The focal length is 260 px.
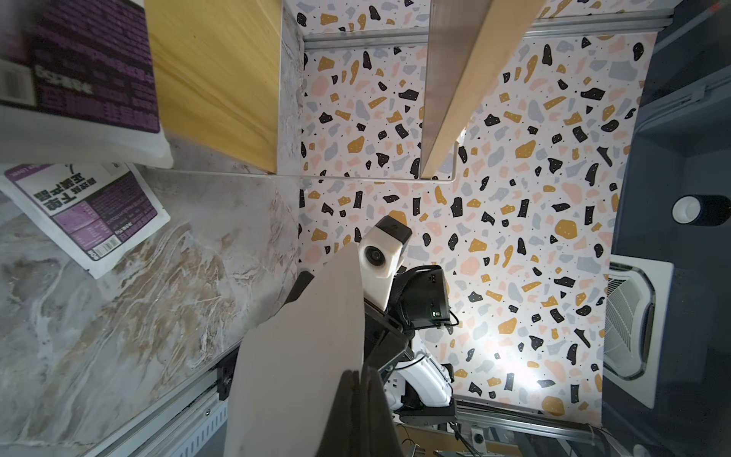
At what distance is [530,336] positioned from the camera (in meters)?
0.770

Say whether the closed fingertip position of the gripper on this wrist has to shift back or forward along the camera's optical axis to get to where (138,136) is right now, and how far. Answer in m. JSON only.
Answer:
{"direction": "forward", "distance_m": 0.034}

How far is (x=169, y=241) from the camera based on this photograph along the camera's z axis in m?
0.342

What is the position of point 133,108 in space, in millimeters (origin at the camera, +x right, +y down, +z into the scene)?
(-112, -60, 126)

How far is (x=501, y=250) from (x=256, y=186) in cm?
69.7

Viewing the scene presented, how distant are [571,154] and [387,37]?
604 mm

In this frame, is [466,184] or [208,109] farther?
[466,184]

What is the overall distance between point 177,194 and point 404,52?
71.4 centimetres

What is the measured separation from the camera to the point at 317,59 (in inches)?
30.88

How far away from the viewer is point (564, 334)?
76.0cm

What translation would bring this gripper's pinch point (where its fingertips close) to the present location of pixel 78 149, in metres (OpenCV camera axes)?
(-0.118, -0.085, 0.012)

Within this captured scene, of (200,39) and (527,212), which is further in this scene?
(527,212)

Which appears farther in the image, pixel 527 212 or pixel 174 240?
pixel 527 212

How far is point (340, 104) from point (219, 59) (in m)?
0.658

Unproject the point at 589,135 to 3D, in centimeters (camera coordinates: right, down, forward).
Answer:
(63.1, -26.4, 70.8)

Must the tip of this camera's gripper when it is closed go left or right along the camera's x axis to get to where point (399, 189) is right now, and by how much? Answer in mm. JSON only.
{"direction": "right", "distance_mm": 120}

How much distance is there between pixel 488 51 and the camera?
7.0cm

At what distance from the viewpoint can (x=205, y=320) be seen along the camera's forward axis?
0.416 m

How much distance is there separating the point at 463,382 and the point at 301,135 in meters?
0.859

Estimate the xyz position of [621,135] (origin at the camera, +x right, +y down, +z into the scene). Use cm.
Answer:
(71.0, -26.3, 69.7)

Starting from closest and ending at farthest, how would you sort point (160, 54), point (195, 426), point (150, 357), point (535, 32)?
point (160, 54)
point (150, 357)
point (195, 426)
point (535, 32)

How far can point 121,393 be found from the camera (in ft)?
0.965

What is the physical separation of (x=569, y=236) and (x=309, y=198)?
784mm

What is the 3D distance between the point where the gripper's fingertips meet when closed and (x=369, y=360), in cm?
14.2

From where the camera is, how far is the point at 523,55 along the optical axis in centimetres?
70.3

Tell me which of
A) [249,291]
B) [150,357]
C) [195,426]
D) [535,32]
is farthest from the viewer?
[535,32]

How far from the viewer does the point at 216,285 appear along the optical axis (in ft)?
1.430
